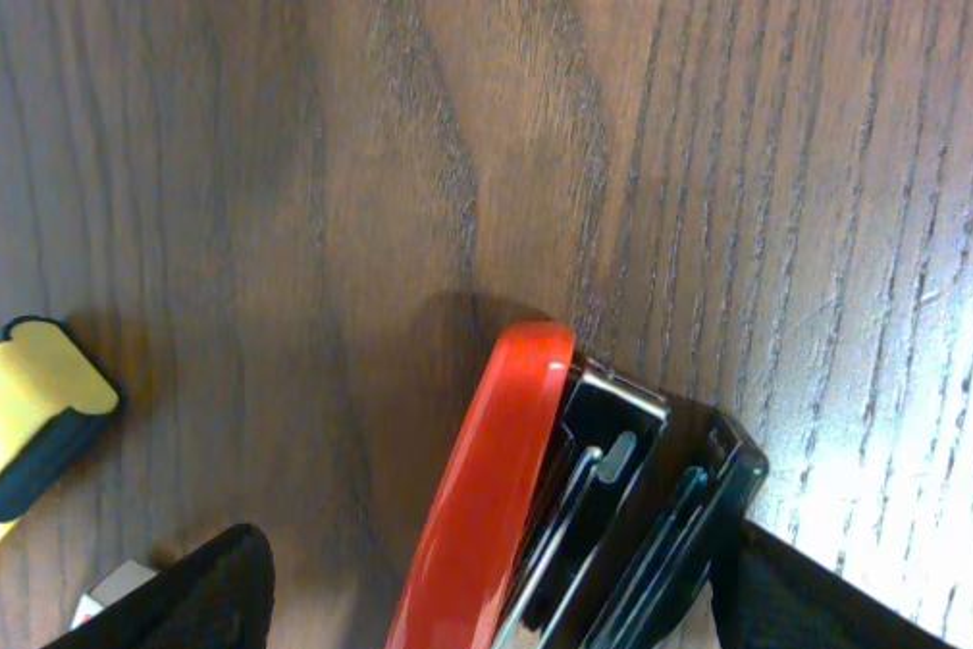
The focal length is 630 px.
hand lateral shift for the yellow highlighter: Left 78 mm.
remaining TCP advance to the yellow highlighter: 19 mm.
